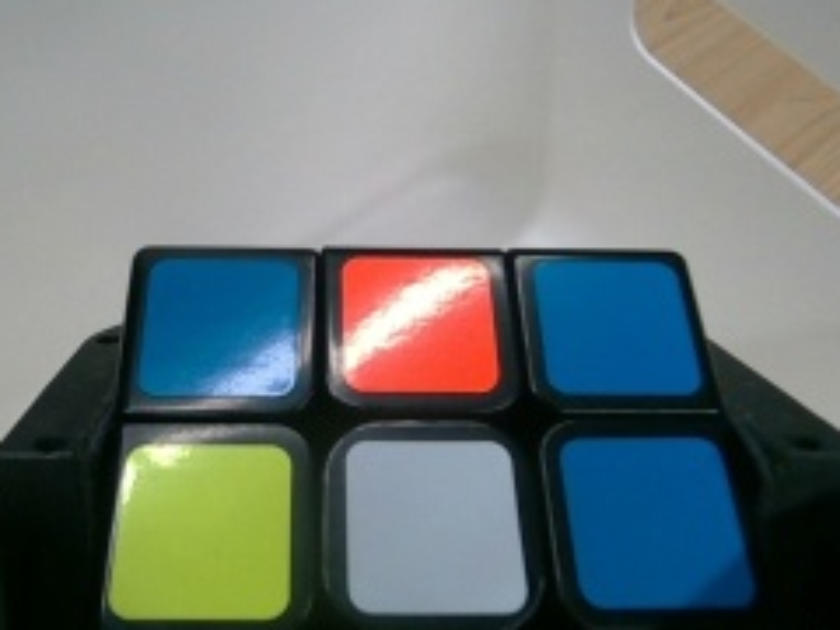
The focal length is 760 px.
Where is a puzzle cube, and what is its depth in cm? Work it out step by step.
Location: (418, 488)
Endpoints: (110, 498), (747, 498)
Size in the image = 747 − 110 = 637 px
Actual size ≈ 6.1 cm
Distance = focal length × actual size / size in the image = 760 × 6.1 / 637 = 7.3 cm
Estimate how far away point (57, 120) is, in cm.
16.6
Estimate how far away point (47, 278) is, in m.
0.201
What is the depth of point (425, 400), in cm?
7.8
